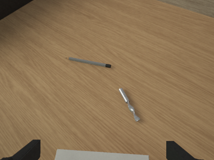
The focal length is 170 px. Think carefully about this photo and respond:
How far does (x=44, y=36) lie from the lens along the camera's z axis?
0.614 metres

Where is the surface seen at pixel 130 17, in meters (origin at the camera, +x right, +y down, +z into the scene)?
(0.086, -0.231, 0.617)

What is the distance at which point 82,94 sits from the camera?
1.506ft

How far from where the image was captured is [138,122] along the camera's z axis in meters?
0.401

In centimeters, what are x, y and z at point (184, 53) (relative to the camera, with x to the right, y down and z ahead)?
(22.3, -7.9, 49.7)

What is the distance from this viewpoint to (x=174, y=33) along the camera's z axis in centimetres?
54.5

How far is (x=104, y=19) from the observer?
62.8 cm

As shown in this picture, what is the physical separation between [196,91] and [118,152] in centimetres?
23.9

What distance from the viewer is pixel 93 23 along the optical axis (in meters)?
0.623

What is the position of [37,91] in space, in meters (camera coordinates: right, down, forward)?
(-0.194, 0.032, 0.482)

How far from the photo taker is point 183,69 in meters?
0.466

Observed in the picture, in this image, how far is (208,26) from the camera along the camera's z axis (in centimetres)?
54.4

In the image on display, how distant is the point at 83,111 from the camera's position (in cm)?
43.1
